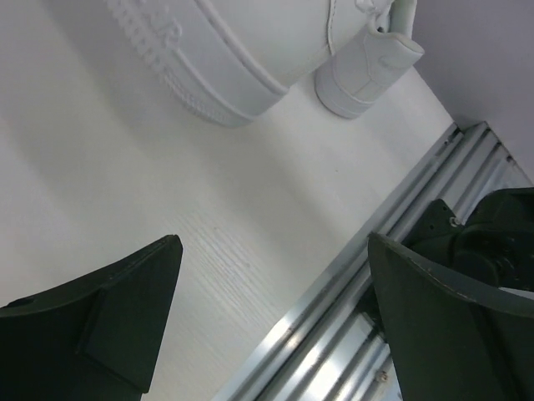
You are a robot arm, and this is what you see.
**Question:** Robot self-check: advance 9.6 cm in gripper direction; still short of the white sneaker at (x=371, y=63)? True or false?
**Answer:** true

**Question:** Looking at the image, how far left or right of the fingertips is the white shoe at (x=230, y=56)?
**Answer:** left by 1.8 cm

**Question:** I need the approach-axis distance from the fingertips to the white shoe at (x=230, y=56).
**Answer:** approx. 4.7 cm

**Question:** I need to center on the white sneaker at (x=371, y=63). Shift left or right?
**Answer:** right

